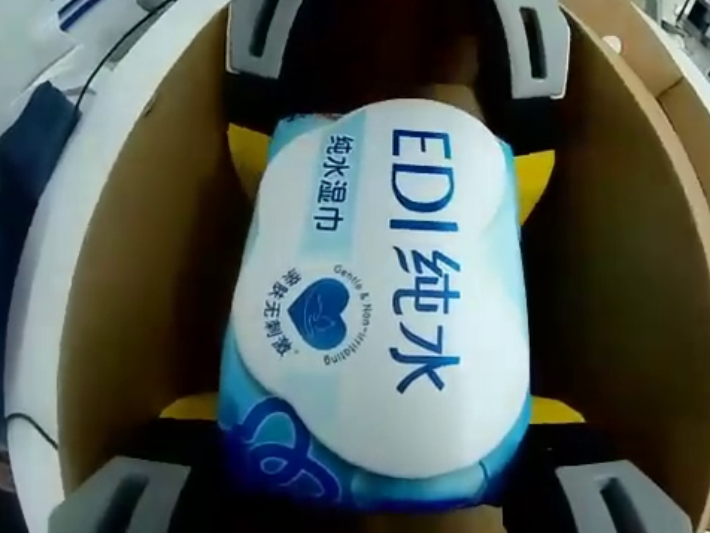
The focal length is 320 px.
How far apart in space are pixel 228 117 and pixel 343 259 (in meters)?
0.07

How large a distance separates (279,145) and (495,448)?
10.8 cm

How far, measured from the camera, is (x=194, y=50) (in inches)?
3.02

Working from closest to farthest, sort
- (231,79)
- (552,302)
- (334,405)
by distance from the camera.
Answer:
(334,405)
(231,79)
(552,302)

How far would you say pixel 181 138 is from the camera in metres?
0.08

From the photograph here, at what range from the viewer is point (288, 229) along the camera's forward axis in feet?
0.27

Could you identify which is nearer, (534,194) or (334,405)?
(334,405)

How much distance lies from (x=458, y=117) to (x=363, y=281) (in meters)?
0.06

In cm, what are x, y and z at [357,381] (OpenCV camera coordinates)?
(0.0, 2.5, 6.6)

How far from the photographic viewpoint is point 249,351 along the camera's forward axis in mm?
71

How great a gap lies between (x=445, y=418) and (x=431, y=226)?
0.153 feet

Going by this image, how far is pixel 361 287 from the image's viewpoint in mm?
74

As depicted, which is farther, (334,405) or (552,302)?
(552,302)

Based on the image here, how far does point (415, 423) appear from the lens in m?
0.06

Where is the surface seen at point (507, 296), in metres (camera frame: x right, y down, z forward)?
(0.039, 0.008, 0.073)

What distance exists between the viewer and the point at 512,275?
0.248ft

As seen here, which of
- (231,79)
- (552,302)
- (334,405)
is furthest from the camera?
(552,302)

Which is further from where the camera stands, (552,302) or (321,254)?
(552,302)

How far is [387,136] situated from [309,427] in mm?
80

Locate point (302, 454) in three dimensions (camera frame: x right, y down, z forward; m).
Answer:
(-0.012, 0.044, 0.064)

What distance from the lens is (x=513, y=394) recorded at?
0.209 ft

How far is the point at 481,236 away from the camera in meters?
0.08

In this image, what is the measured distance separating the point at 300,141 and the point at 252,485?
100 mm
